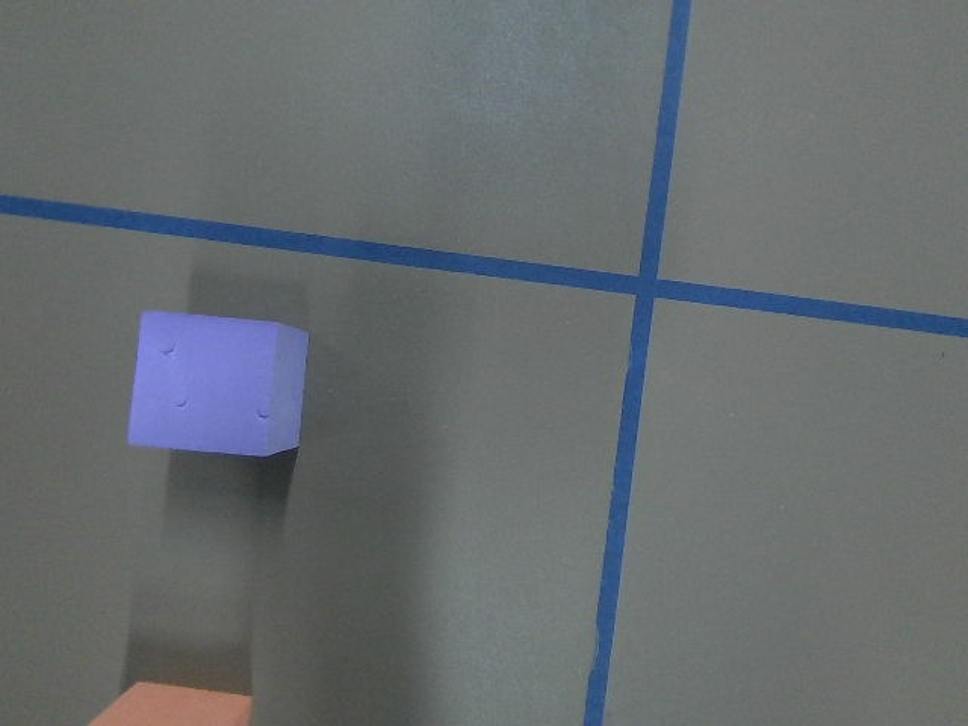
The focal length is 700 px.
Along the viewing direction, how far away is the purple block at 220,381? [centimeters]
around 30.7 cm
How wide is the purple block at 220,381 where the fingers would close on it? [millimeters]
around 76 mm
